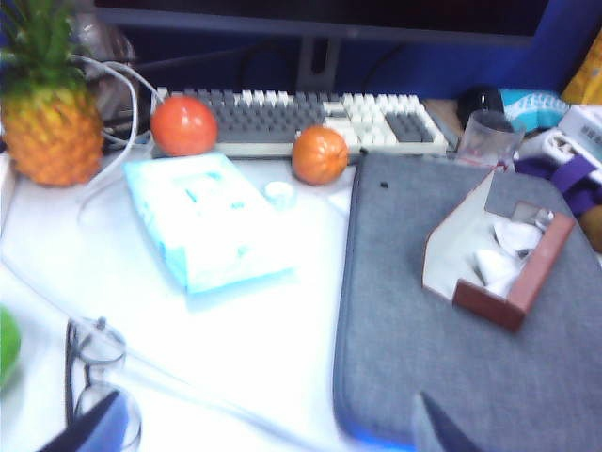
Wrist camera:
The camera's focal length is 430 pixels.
the case at (x=499, y=259) z distance from camera (cm) = 42.6
the surface at (x=231, y=346) z distance from camera (cm) = 36.8
the surface at (x=583, y=187) z distance from camera (cm) = 58.6
the surface at (x=392, y=280) z distance from camera (cm) = 41.9
the surface at (x=9, y=169) z distance from camera (cm) = 48.5
